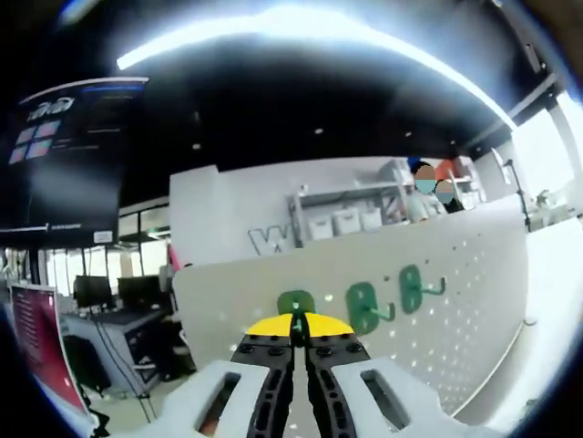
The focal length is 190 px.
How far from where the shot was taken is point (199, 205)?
241.7 cm

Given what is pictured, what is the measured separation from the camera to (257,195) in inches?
105.19

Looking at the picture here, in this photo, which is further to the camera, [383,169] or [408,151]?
[408,151]

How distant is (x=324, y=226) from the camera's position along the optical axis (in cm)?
213.6

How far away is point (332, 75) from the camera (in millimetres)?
1578

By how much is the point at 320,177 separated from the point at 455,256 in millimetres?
2780

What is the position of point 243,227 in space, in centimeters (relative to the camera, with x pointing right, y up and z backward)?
(-69.1, -6.1, -254.4)

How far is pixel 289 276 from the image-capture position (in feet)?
0.433

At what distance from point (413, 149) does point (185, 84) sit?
3725mm

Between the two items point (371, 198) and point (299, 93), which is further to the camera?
point (371, 198)

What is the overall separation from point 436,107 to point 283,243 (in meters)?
3.198

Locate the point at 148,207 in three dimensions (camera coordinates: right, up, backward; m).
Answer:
(-2.626, 0.277, -2.726)

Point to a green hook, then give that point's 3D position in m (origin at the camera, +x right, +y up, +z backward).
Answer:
[295, 304], at (0.000, -0.053, -0.119)

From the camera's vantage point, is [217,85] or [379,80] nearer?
[217,85]

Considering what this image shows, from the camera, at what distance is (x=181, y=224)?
7.587ft

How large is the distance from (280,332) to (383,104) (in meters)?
2.788

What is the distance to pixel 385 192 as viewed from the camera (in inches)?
104.11

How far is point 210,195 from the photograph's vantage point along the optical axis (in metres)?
2.478
